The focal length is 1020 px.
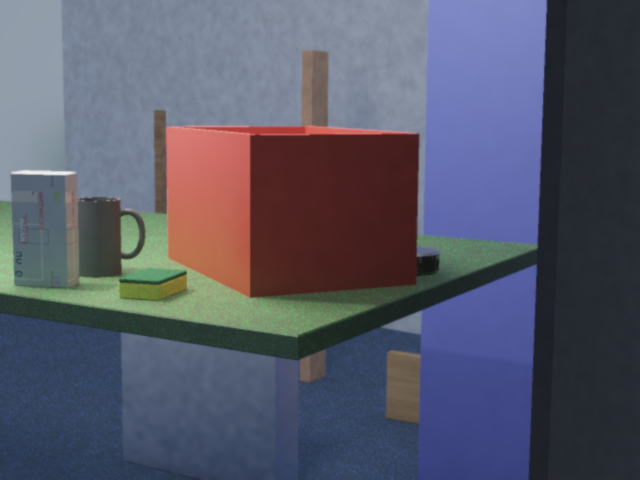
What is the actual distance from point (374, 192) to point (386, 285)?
13.7 centimetres

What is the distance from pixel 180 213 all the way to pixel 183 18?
430.8cm

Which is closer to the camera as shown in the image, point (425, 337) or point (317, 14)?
point (425, 337)

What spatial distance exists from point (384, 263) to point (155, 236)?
2.195 ft

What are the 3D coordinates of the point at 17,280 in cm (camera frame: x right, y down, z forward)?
(-43.1, 5.8, 145.6)

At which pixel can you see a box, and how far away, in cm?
(45, 229), 143.6 cm

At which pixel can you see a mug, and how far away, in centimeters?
(104, 236), 152.3 centimeters

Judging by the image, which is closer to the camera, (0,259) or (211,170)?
(211,170)

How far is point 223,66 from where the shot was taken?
5582 mm

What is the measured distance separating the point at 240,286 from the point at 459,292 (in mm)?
359

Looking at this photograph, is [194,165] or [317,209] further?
[194,165]

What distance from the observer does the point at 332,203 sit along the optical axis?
141.9cm

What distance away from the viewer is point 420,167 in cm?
480.7

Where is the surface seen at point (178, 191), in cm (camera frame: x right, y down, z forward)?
(-22.9, -7.8, 165.3)

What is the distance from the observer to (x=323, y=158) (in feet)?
4.607

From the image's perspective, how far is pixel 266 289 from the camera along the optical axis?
1393 millimetres

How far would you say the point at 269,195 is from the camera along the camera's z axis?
1377mm

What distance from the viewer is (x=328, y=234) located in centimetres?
142.2

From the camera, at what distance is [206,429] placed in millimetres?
2971
